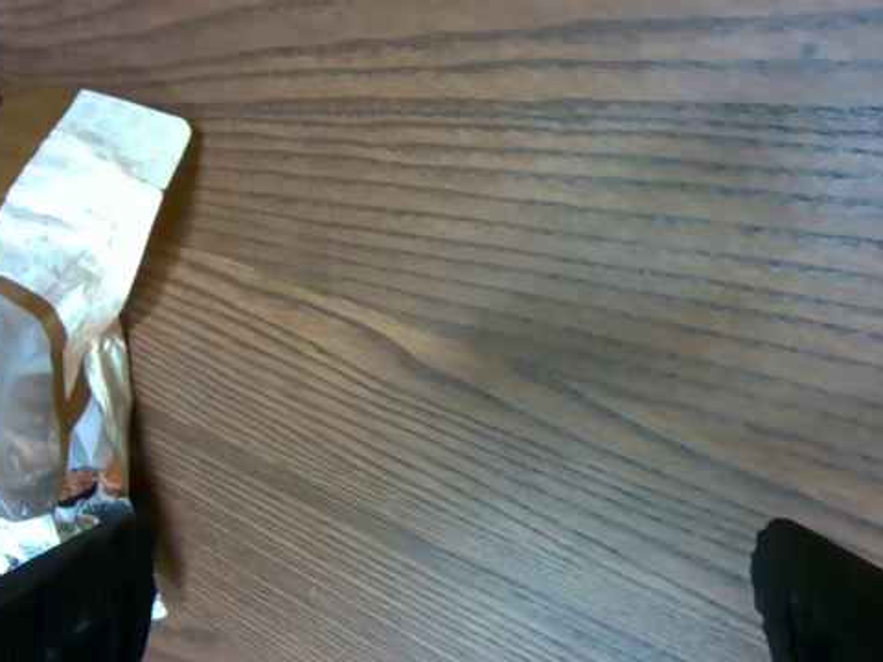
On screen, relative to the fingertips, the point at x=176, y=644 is lower.
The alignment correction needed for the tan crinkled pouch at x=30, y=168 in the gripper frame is 15.3 centimeters to the left and 3.7 centimeters up.
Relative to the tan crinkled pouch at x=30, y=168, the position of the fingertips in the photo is lower.
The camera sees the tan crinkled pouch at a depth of 20.5 centimeters.
